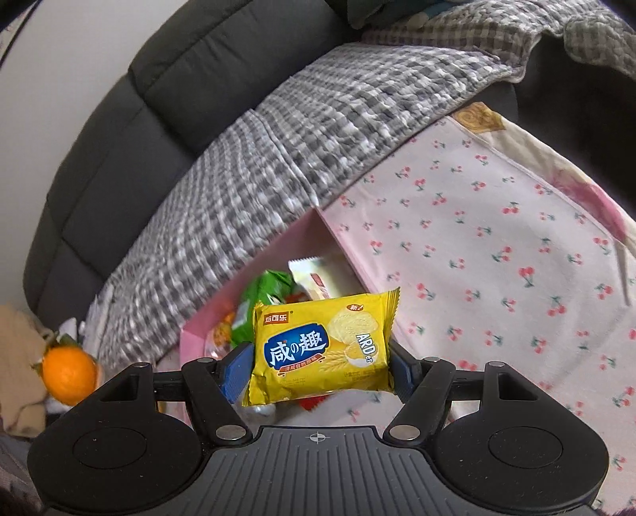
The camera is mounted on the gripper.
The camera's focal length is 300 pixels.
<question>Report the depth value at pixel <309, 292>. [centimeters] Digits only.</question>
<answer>25.4</answer>
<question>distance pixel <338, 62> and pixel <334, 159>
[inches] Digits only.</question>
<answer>13.9</answer>
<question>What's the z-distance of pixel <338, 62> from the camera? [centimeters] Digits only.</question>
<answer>50.7</answer>
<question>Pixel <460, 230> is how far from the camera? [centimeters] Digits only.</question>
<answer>24.1</answer>
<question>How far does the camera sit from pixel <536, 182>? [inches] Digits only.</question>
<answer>8.3</answer>
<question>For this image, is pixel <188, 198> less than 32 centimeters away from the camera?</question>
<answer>nope</answer>
